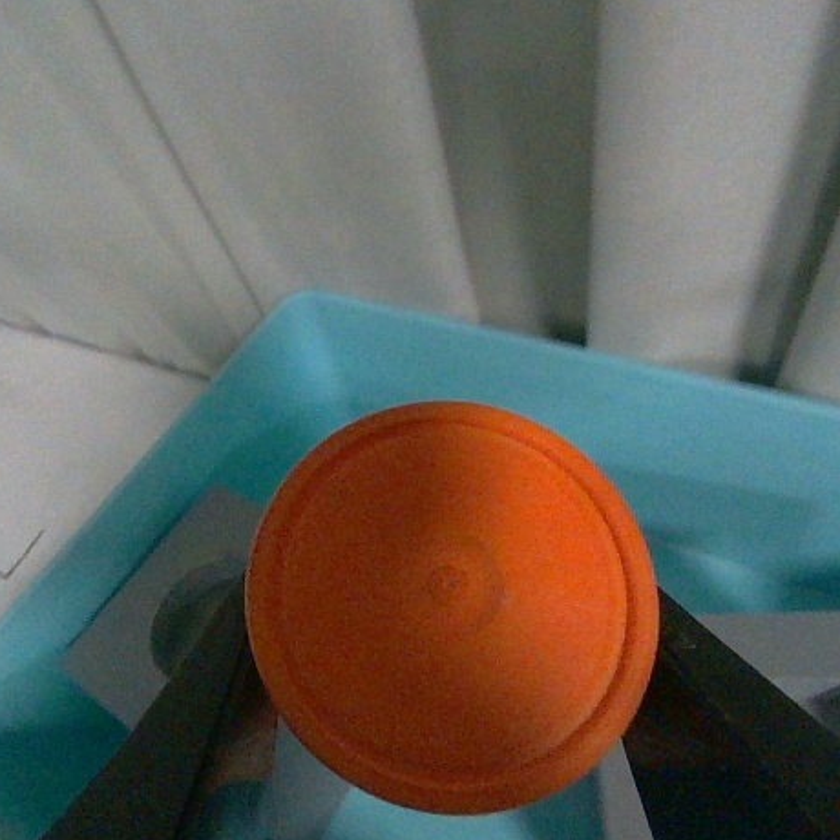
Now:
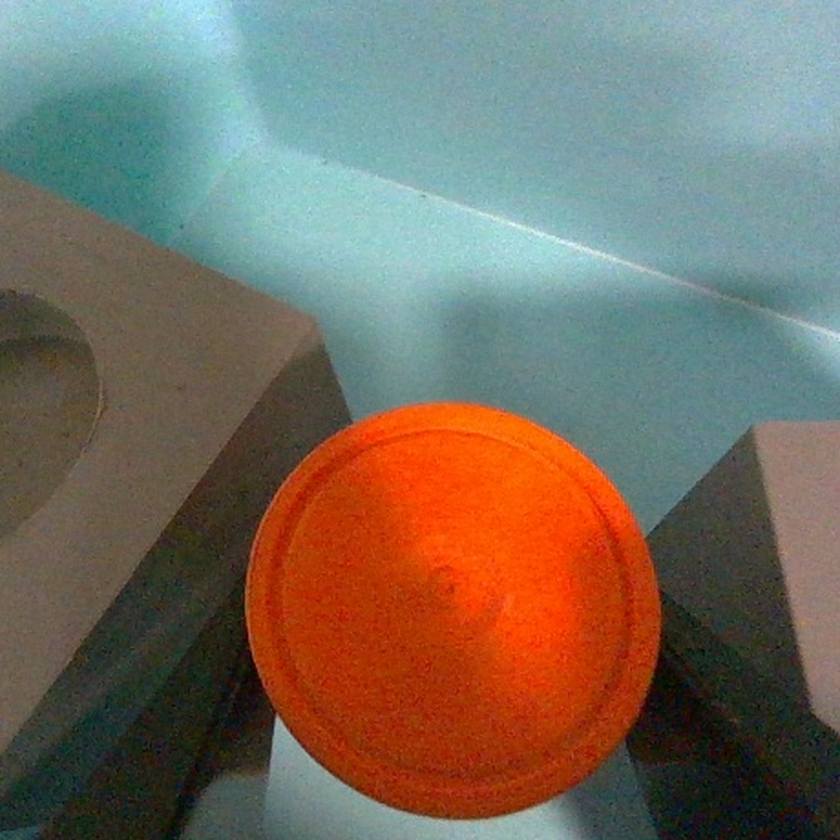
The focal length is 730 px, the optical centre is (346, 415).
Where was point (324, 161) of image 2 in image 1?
hidden
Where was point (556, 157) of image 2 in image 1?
hidden
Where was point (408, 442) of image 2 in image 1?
moved
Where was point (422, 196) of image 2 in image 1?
hidden
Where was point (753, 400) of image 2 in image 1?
hidden
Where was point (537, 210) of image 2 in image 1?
hidden
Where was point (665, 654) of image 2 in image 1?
on the gripper
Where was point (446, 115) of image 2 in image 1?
hidden
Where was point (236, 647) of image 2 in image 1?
on the gripper
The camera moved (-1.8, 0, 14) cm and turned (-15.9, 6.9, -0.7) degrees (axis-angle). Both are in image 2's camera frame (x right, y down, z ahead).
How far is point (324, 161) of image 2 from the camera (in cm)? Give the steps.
In image 1: hidden, so can't triangulate
Depth ≈ 23.9 cm
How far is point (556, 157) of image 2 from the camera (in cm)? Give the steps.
In image 1: hidden, so can't triangulate
Depth ≈ 19.4 cm
